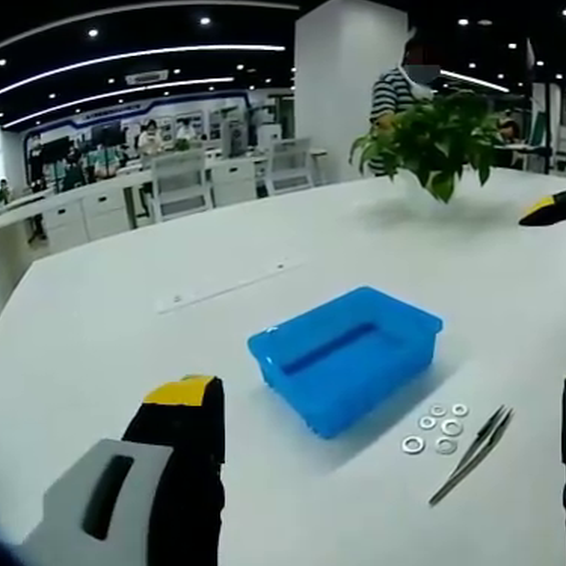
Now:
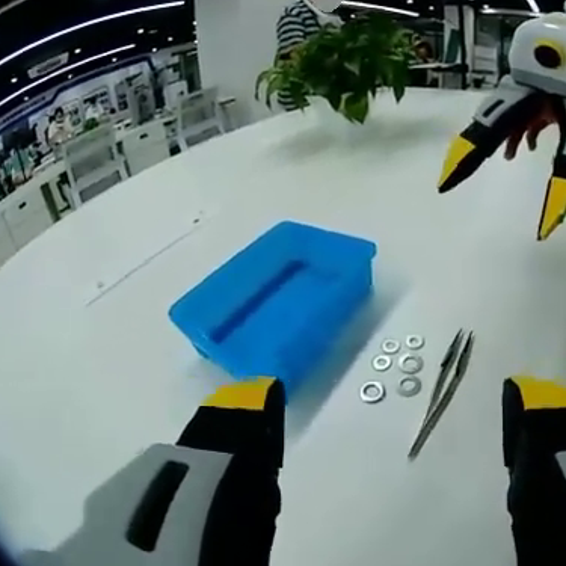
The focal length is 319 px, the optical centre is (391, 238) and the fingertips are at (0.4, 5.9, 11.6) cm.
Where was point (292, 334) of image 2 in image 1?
[354, 384]
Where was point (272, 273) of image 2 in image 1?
[345, 329]
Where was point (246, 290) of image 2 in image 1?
[320, 339]
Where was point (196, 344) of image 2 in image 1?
[266, 374]
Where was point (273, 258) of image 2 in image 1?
[349, 317]
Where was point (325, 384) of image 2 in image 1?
[372, 431]
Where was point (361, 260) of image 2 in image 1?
[427, 333]
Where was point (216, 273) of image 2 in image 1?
[296, 319]
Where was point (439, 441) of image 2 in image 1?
[462, 495]
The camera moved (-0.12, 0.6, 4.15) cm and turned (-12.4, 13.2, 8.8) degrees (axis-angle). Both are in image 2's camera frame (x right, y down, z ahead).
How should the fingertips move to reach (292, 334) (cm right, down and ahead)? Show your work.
Same point in image 1: (354, 384)
Lens distortion: too large to triangulate
Depth ≈ 20.8 cm
Right of the camera ≈ -6.9 cm
Down from the camera ≈ 6.7 cm
Offset = (right, down, depth) - fingertips = (-6.9, 6.7, 20.8) - (0.4, 5.9, 11.6) = (-7.3, 0.8, 9.2) cm
Between the fingers? no
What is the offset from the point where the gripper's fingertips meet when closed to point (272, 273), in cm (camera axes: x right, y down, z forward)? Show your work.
Same point in image 1: (345, 329)
Lens distortion: small
With the camera's turn undone = (345, 329) rotated by (12.4, -13.2, -8.8) degrees = (279, 272)
Parallax in x = 279 - 272 = 7 px, too small to triangulate
Depth ≈ 32.9 cm
Right of the camera ≈ -13.0 cm
Down from the camera ≈ 3.8 cm
Offset = (right, down, depth) - fingertips = (-13.0, 3.8, 32.9) - (0.4, 5.9, 11.6) = (-13.4, -2.1, 21.3) cm
Between the fingers? no
